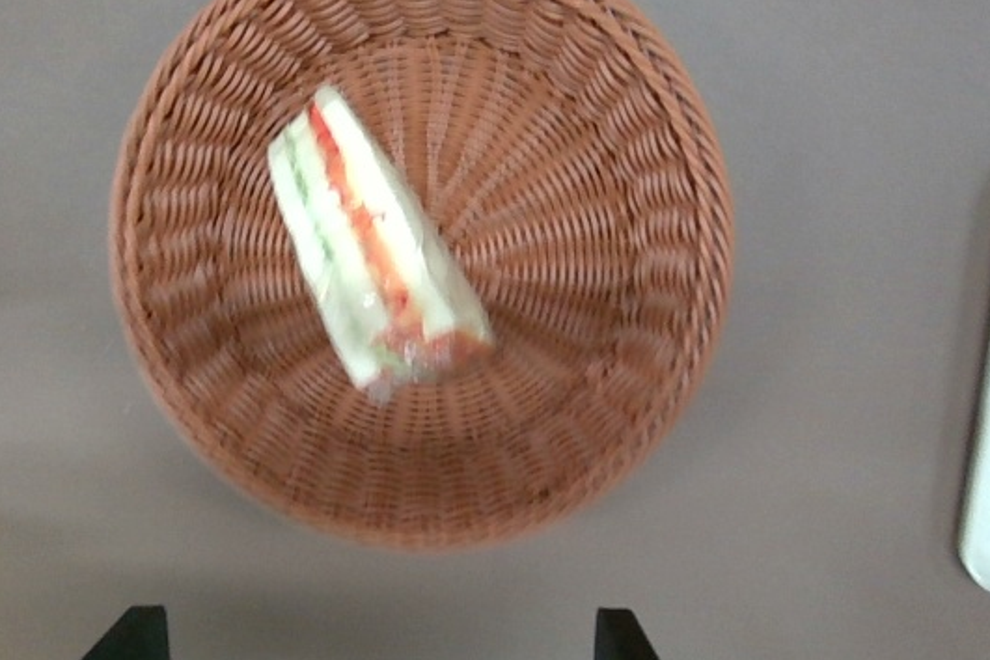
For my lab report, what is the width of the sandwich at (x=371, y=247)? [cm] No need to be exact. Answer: About 6 cm.
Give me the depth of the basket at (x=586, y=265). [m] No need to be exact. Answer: About 0.38 m.
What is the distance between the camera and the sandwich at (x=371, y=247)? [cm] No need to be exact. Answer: About 29 cm.
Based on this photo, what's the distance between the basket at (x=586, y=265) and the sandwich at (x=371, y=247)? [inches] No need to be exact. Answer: About 5 in.
